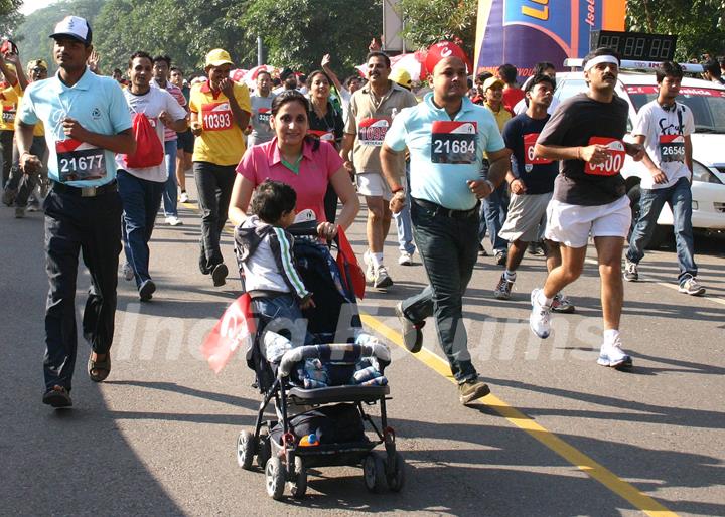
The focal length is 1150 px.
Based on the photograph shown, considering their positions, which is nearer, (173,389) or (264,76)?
(173,389)

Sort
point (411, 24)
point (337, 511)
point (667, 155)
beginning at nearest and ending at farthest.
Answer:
1. point (337, 511)
2. point (667, 155)
3. point (411, 24)

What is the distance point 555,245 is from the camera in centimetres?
970

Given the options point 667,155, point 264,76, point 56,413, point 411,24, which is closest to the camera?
point 56,413

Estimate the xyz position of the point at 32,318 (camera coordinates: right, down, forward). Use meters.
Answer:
(-2.63, 0.48, 9.20)

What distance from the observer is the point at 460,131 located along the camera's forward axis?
707 cm

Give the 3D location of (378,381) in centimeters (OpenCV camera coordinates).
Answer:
(7, 56, 518)

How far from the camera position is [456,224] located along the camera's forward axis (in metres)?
7.07

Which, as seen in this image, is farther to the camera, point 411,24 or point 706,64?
point 411,24

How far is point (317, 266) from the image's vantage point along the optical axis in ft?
19.5

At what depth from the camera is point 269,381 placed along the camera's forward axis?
18.2ft

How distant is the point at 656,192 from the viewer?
36.5ft

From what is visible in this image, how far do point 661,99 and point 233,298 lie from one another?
4435 millimetres

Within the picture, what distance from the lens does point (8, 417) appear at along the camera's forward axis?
21.1ft

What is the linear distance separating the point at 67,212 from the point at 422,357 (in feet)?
9.00

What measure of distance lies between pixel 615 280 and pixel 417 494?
3044mm

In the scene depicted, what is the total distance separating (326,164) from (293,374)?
174 centimetres

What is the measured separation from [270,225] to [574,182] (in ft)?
9.67

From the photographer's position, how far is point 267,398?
213 inches

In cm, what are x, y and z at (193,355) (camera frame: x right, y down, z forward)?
(-118, 68, 807)

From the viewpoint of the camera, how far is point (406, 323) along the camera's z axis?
763cm

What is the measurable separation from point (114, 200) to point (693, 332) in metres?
4.84
